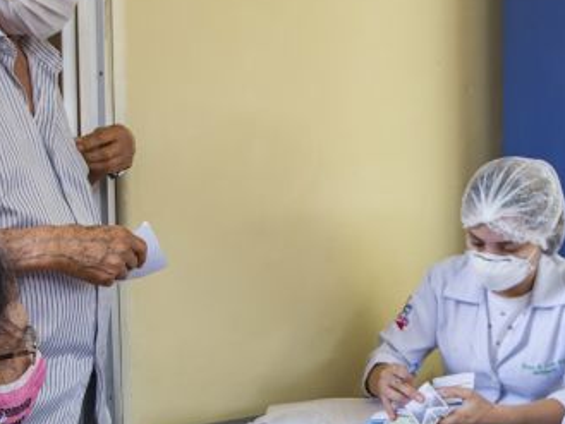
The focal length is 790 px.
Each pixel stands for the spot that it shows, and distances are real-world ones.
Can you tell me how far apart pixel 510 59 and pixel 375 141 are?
57cm

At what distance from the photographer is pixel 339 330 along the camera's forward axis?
7.51ft

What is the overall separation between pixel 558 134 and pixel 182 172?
3.85 ft

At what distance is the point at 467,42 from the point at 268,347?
1.20m

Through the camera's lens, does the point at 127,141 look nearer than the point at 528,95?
Yes

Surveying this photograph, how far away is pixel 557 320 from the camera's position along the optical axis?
1.95 m

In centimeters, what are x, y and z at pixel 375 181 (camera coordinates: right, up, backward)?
(28, 9, -235)

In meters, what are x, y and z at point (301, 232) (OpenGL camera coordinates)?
(0.06, -0.06, -2.20)

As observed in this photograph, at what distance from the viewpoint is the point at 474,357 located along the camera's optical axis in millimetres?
2013

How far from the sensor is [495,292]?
1996mm

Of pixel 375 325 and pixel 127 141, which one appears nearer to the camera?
pixel 127 141

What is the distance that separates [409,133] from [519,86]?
0.41 meters

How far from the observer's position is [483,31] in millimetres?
2607

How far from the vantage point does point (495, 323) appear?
199cm

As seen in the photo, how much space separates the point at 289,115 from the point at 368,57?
13.5 inches

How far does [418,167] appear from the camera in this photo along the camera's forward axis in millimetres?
2442

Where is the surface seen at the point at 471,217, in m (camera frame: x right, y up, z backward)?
(0.47, -0.01, -1.94)

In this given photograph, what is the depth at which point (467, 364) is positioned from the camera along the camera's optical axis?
2.03 meters

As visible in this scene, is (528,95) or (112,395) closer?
(112,395)

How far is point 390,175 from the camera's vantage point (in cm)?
239

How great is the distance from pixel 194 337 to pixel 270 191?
1.43ft
